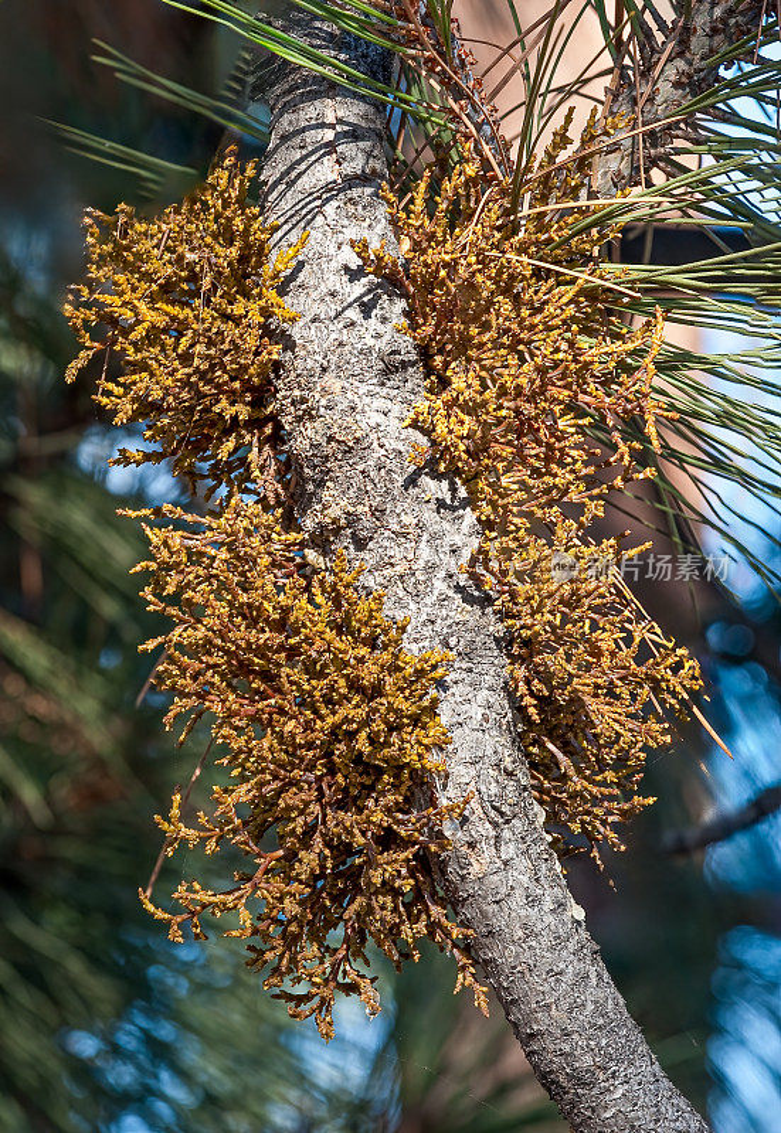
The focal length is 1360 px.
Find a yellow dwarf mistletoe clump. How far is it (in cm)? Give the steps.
Pixel: (267, 622)
Edge pixels: (167, 211), (366, 1004)
Span in pixels = √((366 − 167)² + (1004 − 211)²) = 818 px
True span ≈ 25.0 cm
Depth = focal length × true span / span in pixels = 1360 × 25.0 / 818 = 41.6 cm
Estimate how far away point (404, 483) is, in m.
0.419
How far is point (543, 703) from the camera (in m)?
0.445
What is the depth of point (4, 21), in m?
0.496
